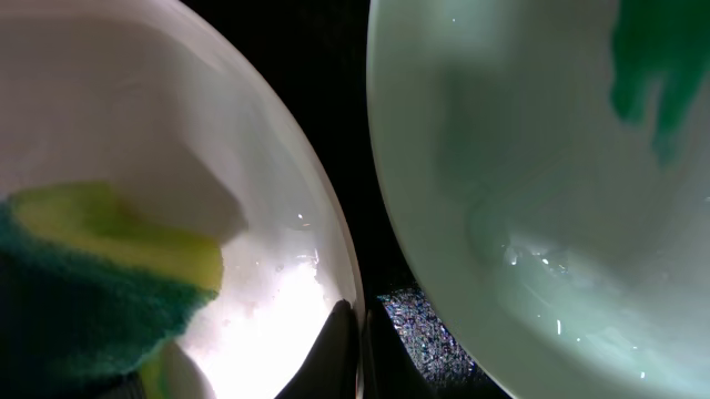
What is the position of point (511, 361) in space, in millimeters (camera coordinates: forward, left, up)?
(91, -41, -42)

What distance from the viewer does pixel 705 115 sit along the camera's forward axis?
0.074m

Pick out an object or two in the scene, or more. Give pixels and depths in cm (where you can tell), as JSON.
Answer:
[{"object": "smeared mint plate", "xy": [521, 166], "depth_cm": 8.4}, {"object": "sponge", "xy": [90, 276]}]

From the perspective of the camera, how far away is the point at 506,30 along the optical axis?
7.4 centimetres

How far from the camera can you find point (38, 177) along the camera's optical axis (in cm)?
11.2

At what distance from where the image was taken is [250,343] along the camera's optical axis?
108 mm

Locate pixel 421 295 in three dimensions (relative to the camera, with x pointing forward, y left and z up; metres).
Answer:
(0.100, -0.019, -0.027)

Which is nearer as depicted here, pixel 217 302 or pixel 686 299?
pixel 686 299

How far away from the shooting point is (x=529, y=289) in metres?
0.090

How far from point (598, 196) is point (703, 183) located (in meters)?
0.019

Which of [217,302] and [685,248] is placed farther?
[217,302]

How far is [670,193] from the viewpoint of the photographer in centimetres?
7.8

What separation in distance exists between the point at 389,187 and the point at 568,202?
42 millimetres

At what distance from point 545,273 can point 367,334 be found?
0.048m

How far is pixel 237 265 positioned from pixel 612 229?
98 mm

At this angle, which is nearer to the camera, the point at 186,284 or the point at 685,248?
the point at 685,248

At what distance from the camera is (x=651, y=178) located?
7.9 cm

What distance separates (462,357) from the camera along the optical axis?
0.341ft
